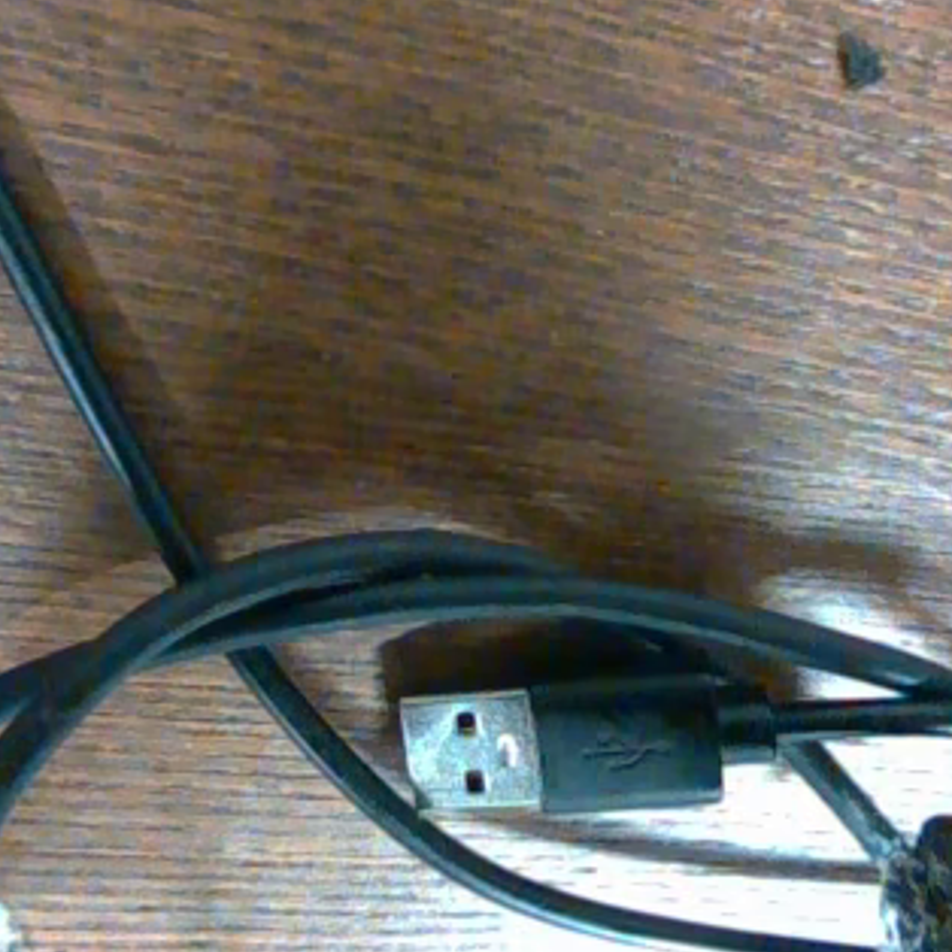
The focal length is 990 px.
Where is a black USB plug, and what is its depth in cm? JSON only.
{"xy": [595, 747], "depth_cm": 9.5}
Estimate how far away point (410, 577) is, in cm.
9.0
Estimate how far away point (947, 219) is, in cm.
9.0
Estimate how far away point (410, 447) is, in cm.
9.1
